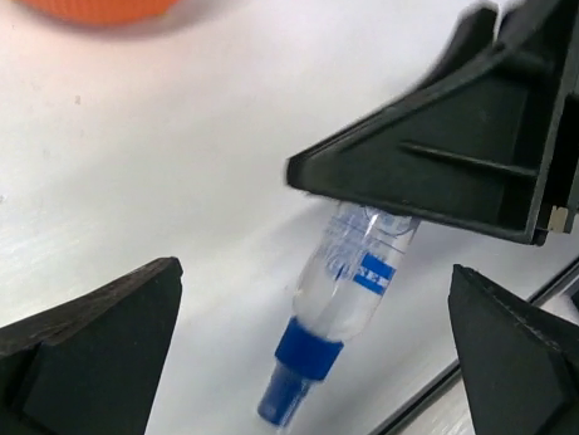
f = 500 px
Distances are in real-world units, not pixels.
The spot at pixel (340, 162) from the spot at pixel (330, 78), distance? around 23.7cm
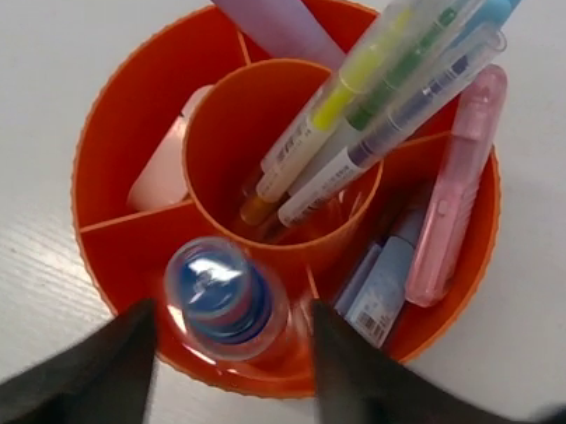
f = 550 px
The spot at pixel (479, 367) from the spot at pixel (475, 9), distance? around 18.8cm
